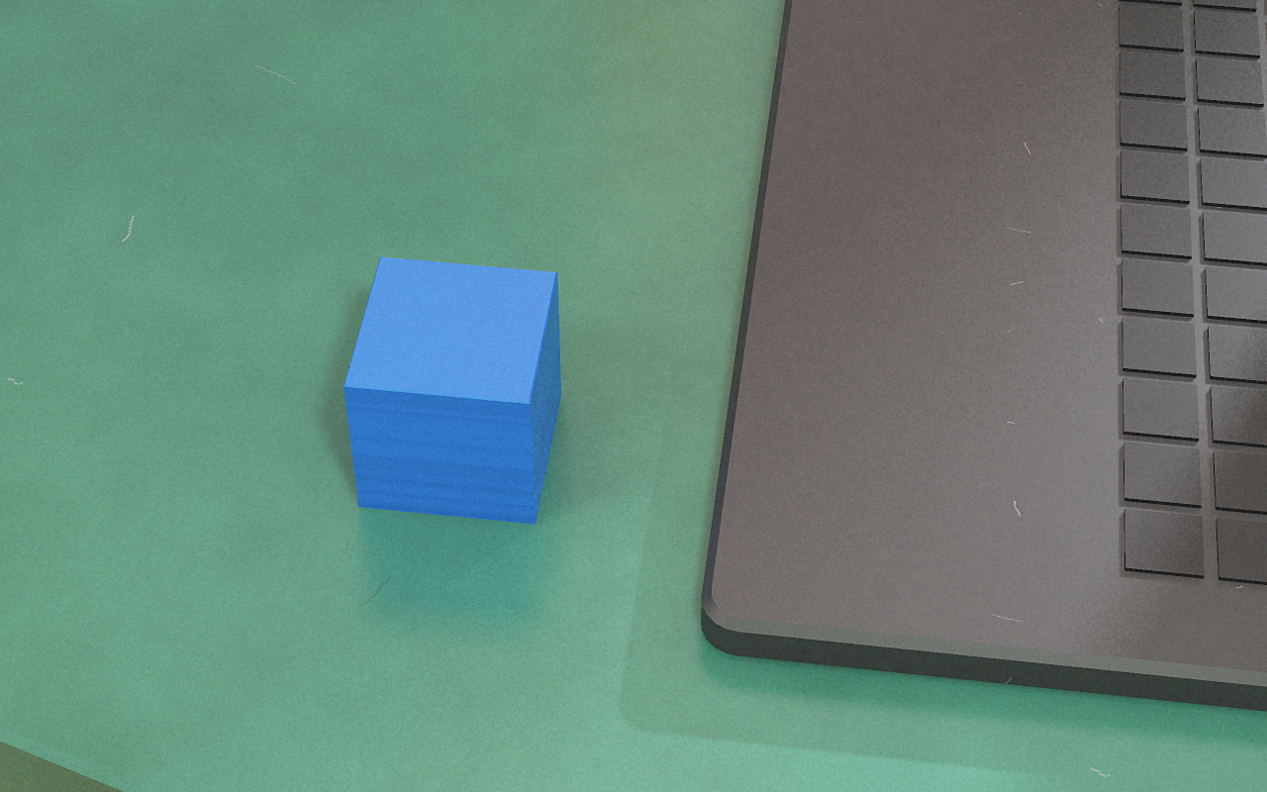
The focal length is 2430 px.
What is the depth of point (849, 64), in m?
0.61
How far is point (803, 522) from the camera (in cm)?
50.7
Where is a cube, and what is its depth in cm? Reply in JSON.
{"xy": [454, 389], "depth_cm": 49.6}
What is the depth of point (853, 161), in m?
0.58
